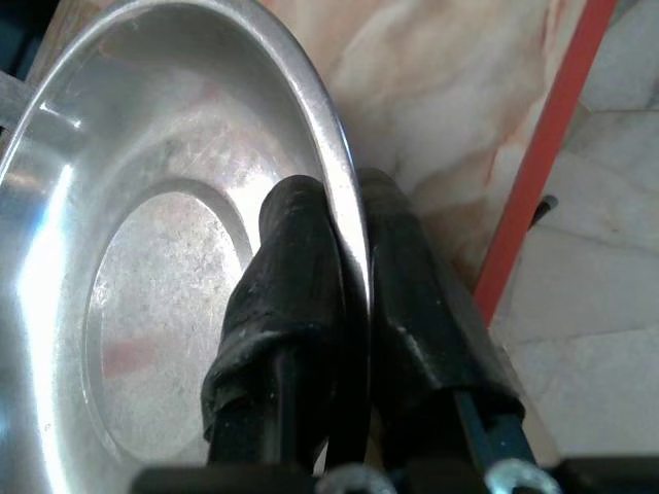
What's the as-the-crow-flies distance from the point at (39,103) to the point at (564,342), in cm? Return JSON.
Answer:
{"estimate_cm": 78.4}
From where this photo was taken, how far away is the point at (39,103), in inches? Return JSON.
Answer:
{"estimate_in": 6.4}
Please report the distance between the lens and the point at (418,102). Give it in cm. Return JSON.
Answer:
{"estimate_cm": 12.2}
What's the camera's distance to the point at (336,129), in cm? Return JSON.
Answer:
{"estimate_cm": 7.2}
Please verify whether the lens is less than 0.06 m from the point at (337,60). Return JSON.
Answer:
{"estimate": false}
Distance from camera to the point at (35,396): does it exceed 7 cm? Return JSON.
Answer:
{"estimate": true}
